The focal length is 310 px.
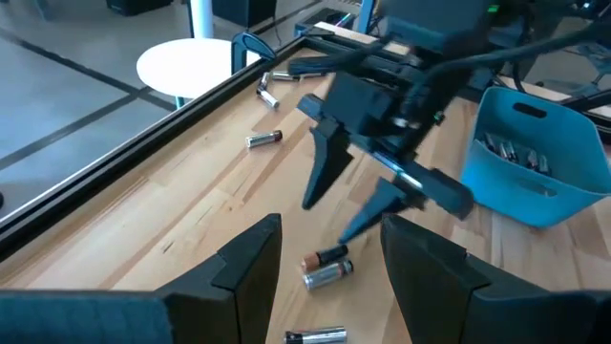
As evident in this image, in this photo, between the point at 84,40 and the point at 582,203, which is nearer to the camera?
the point at 582,203

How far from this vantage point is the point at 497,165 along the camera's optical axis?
34.6 cm

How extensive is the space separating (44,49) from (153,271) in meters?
2.877

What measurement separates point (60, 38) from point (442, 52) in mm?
3164

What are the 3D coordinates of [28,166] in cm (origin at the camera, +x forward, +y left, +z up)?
(145.9, 133.3, 3.7)

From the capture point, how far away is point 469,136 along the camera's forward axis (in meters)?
0.508

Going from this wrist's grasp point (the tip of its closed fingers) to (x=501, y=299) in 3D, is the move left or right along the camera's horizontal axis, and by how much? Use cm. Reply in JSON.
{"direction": "right", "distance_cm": 2.3}

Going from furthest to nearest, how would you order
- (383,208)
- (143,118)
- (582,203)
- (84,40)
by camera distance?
(84,40) → (143,118) → (582,203) → (383,208)

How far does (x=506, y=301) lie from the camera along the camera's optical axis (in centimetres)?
5.0

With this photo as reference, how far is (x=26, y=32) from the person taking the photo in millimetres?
2399

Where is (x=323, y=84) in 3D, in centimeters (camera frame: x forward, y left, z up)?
(56.8, -2.9, 16.5)

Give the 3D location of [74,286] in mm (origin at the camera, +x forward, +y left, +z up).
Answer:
(259, 197, -94)

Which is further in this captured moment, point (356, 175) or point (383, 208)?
point (356, 175)

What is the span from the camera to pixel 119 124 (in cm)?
175.9

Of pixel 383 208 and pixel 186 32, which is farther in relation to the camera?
pixel 186 32

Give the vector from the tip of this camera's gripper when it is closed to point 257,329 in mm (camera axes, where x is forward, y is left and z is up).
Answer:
(-36, 22, -18)

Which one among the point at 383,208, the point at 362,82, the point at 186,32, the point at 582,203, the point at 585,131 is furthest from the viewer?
the point at 186,32

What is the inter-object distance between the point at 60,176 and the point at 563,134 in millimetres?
1830

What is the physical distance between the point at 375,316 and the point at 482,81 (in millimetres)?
512

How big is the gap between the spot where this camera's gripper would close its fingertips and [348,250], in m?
0.221

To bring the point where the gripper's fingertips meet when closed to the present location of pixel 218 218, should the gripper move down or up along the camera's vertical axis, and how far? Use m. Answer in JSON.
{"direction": "down", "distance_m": 0.027}

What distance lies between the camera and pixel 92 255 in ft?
0.917

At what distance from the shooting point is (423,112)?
239 millimetres

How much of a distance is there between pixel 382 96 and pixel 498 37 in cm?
42.8

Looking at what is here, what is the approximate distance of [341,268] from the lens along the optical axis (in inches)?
11.58

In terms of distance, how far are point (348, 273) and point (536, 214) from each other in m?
0.242

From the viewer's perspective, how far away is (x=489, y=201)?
0.381 meters
